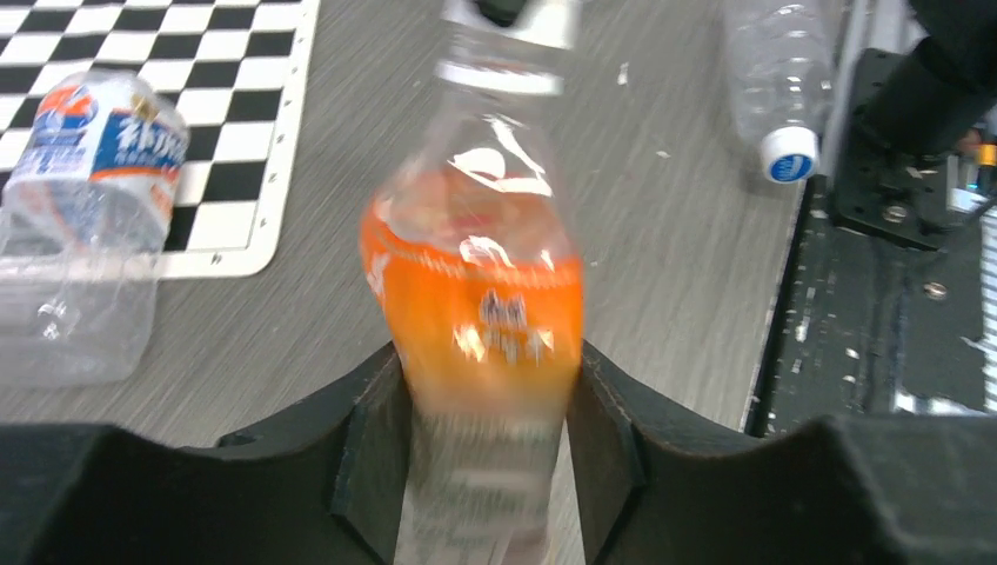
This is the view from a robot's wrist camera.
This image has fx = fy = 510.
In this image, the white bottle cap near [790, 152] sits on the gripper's right.
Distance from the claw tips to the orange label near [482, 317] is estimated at 0.038 meters.
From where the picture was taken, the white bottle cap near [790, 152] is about 0.317 meters away.
